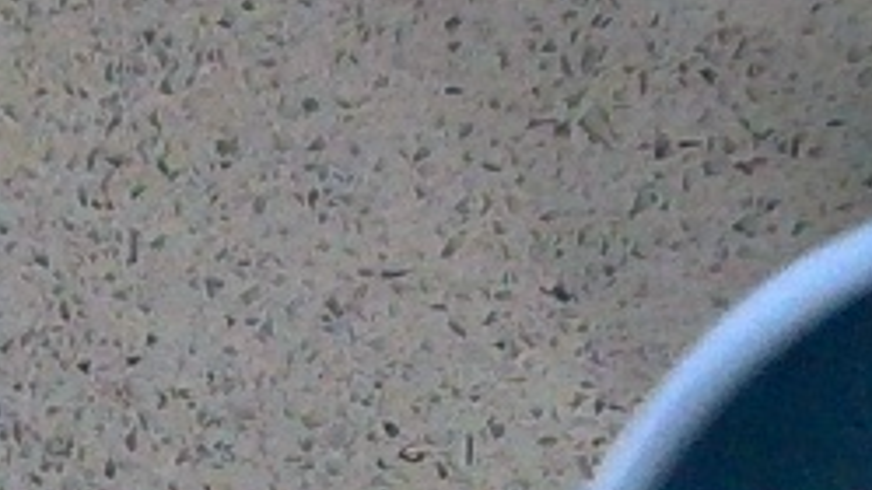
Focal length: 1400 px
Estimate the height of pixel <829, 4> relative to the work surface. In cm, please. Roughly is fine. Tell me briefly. It's 0 centimetres up.
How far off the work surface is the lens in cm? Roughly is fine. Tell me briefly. It's 19 centimetres up.
